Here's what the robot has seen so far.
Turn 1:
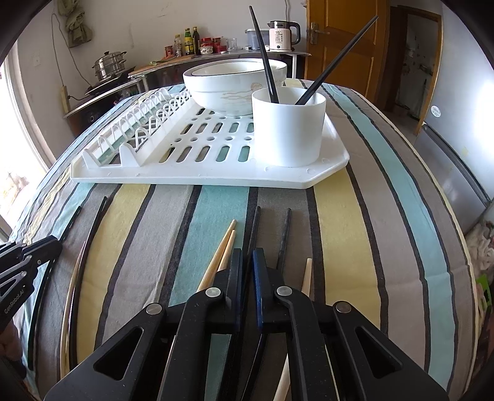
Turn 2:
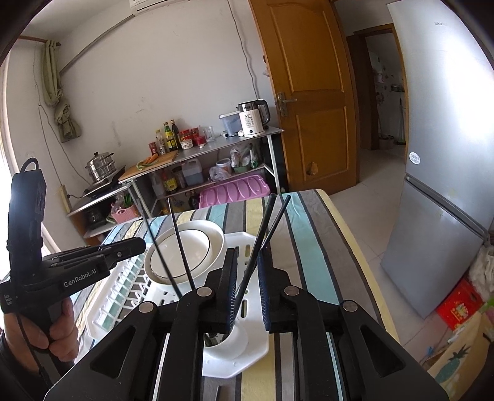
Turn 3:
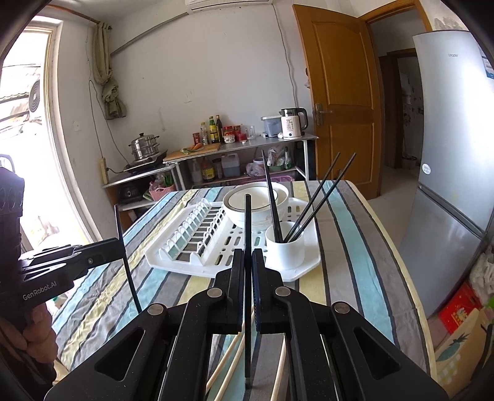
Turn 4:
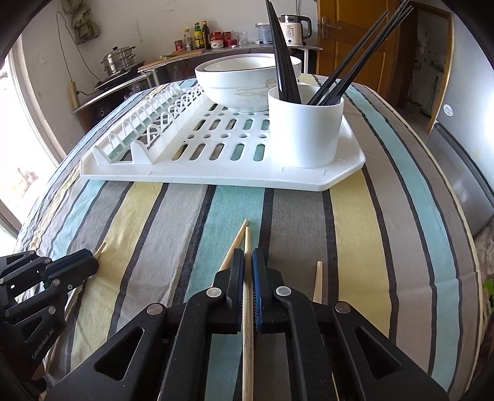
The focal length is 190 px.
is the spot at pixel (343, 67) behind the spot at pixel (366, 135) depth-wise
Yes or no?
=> No.
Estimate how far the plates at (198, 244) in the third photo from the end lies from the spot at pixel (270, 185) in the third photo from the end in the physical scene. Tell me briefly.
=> It comes to 130.7 cm.
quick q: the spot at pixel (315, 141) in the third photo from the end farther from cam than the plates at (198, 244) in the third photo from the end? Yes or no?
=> Yes.
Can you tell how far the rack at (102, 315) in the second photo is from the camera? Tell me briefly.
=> 27.0 cm, roughly.
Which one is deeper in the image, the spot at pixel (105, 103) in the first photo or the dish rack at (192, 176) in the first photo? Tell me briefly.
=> The spot at pixel (105, 103) in the first photo, I'd say.
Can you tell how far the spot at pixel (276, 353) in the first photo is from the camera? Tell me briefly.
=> Depth: 8.8 cm.
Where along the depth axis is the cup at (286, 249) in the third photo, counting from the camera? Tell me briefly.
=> The camera is 29.6 cm from the cup at (286, 249) in the third photo.
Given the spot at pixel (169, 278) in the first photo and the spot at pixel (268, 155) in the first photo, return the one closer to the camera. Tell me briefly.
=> The spot at pixel (169, 278) in the first photo, it seems.
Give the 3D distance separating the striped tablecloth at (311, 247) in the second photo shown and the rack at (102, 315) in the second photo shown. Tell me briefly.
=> It's about 46.9 cm.
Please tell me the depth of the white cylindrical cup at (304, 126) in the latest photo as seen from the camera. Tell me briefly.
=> I'd estimate 13.1 cm.
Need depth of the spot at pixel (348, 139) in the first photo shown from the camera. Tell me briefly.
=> Roughly 22.5 cm.
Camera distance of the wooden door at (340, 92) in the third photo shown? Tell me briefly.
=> Close to 122.9 cm.
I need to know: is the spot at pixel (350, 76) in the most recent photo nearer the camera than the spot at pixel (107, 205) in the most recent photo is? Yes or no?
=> Yes.
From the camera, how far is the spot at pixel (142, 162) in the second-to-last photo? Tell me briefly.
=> That's 136.5 cm.
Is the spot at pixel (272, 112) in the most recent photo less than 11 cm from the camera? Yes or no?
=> No.
